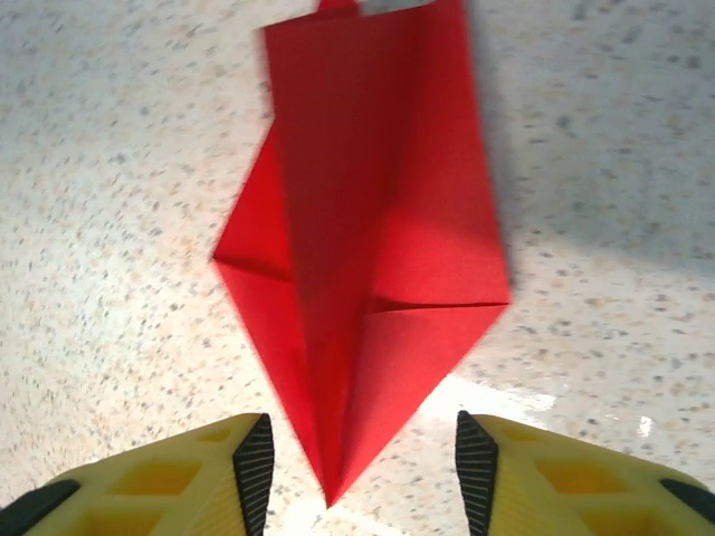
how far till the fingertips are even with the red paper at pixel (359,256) 7 centimetres
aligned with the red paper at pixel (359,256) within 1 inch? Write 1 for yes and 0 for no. 1
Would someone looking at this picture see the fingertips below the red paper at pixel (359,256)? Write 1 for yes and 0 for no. 1
